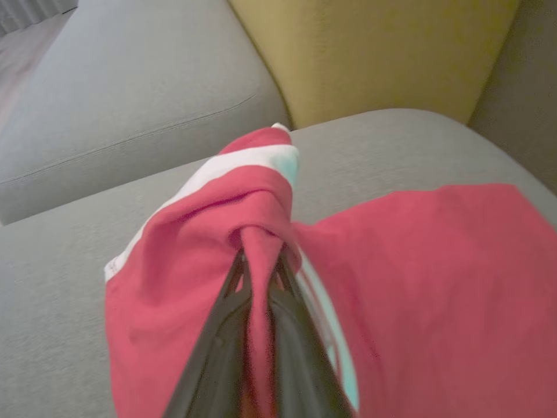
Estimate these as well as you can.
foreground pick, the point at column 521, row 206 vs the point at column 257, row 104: The point at column 521, row 206
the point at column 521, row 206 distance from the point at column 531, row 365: 111 millimetres
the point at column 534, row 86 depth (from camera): 438 millimetres
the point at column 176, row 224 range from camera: 119 millimetres
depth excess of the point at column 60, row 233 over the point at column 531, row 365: 126 millimetres
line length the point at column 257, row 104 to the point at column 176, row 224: 403 millimetres
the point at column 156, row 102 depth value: 465 millimetres
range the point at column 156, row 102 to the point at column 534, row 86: 570 millimetres
